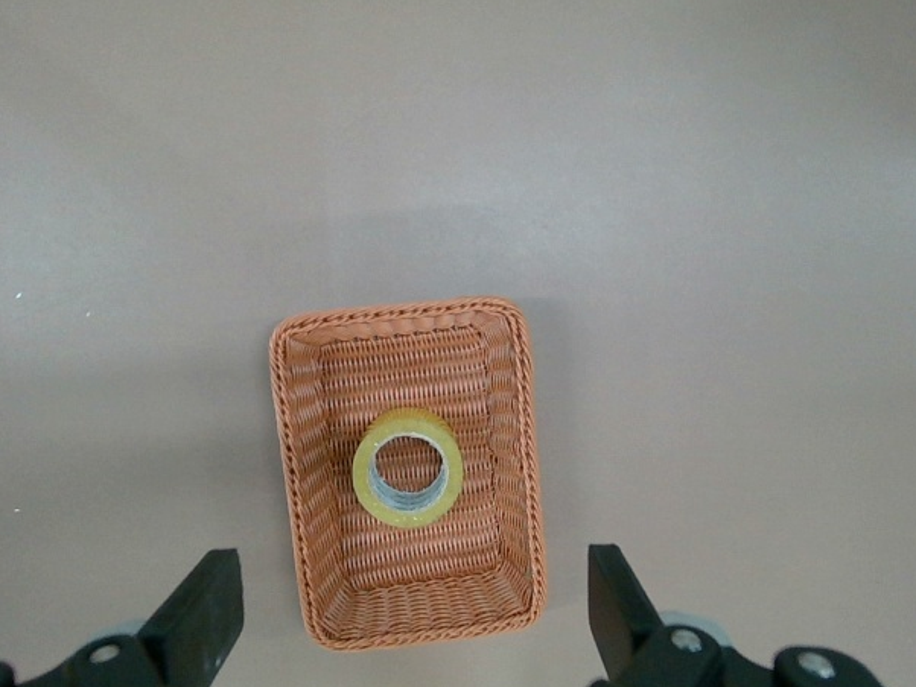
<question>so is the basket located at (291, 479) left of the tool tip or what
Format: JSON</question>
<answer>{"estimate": true}</answer>
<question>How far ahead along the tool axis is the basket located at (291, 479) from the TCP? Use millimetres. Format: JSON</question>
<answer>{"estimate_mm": 391}</answer>
